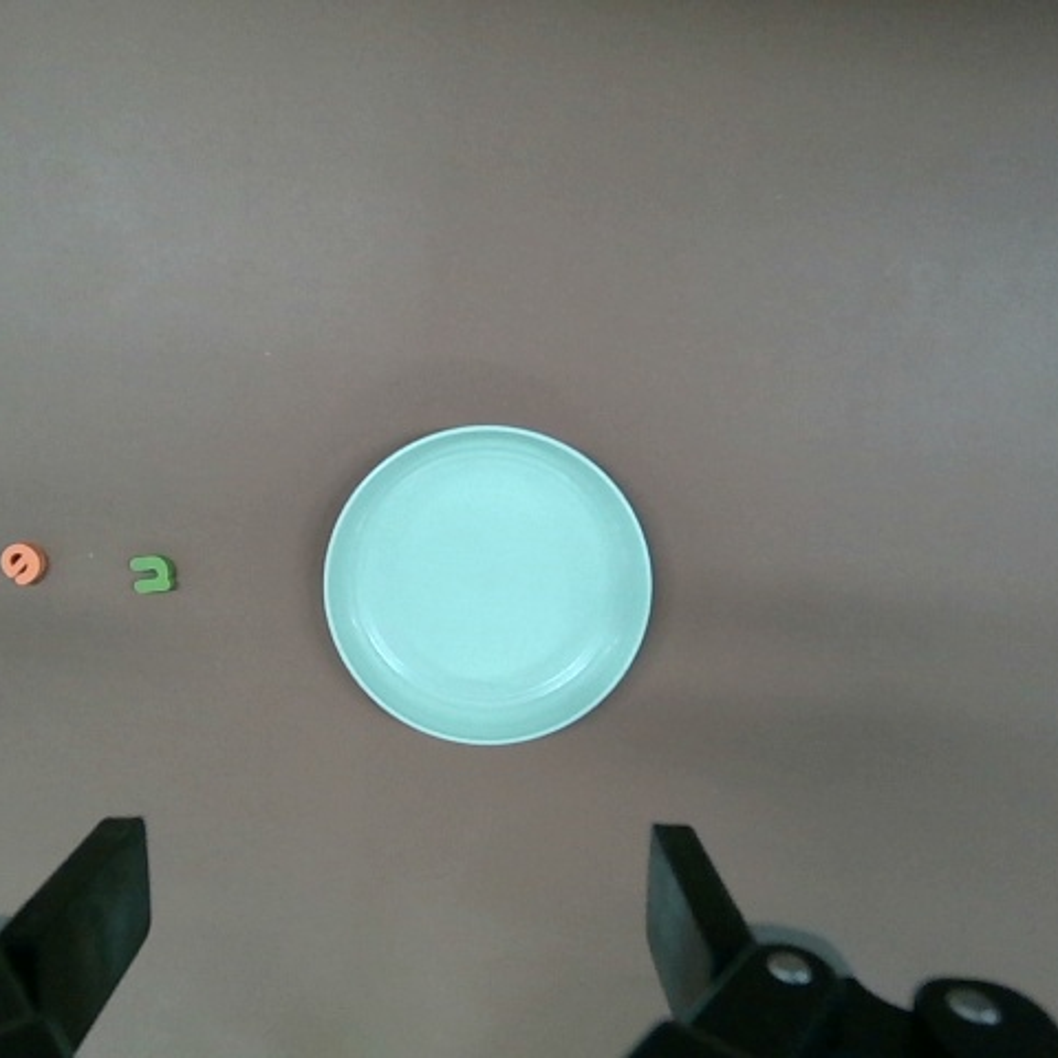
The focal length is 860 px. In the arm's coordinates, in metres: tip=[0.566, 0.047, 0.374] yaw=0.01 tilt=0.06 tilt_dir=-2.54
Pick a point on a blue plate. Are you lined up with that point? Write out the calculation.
Blue plate: at (488, 567)
Spot straight below the gripper: (469, 539)
Error right in the image ≈ 0.012 m
Error up in the image ≈ -0.018 m
Image right, in the arm's axes = (cos(yaw), sin(yaw)) = (cos(0.01), sin(0.01)) = (1.000, 0.010)
Image up, in the arm's axes = (-sin(yaw), cos(yaw)) = (-0.010, 1.000)
Move = error right · image right + error up · image up = 0.012 · (1.000, 0.010) + (-0.018) · (-0.010, 1.000) = (0.012, -0.018) m
Goal = tip + move = (0.566, 0.047) + (0.012, -0.018) = (0.578, 0.029) m
Length of the move = √(0.012² + (-0.018)²) = 0.022 m
Lined up (within 0.02 m)? 0.022 ≥ 0.02, so no
